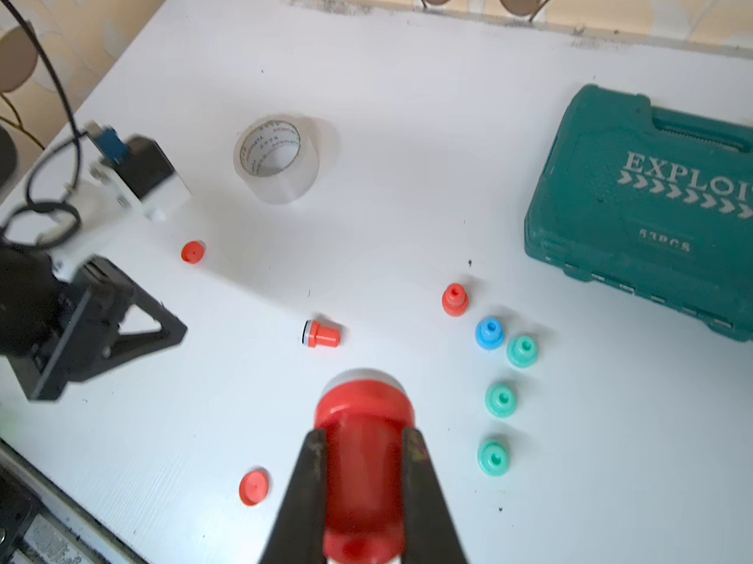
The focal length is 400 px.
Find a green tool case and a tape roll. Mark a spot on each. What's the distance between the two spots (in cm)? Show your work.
Green tool case: pixel (705, 214), depth ~ 35.7 cm
Tape roll: pixel (281, 148), depth ~ 53.6 cm
Offset across the image ~ 42.9 cm
Depth offset = 53.6 - 35.7 = 17.9 cm
Distance = sqrt(offset across the image**2 + depth offset**2) = sqrt(42.9**2 + 17.9**2) = 46.5 cm
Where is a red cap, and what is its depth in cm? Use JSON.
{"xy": [454, 300], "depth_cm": 40.5}
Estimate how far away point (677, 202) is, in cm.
36.6
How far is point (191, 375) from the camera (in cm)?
43.8
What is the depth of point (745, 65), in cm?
48.2
